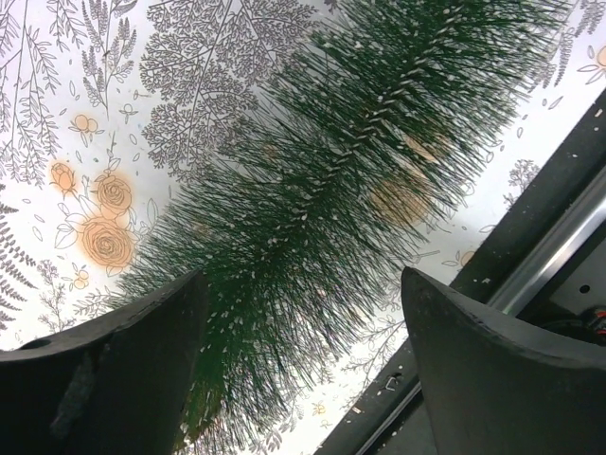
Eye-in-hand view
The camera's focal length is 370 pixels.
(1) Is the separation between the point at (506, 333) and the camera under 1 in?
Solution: nope
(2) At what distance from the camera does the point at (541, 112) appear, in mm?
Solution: The camera is 218 mm from the point at (541, 112).
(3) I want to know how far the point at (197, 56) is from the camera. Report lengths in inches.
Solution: 9.0 in from the camera.
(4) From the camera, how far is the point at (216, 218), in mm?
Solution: I'd say 263 mm.
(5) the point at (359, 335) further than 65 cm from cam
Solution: nope
